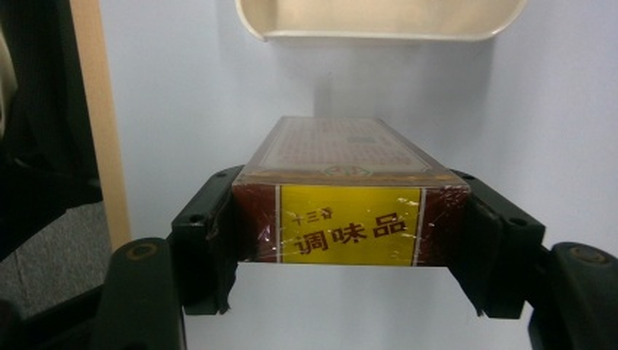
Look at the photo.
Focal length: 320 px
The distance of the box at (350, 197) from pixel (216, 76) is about 0.21 metres.
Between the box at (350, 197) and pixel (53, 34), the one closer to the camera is the box at (350, 197).
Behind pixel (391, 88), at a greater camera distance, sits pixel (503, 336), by 0.06 metres.
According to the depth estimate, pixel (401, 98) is 0.25 metres from the camera.
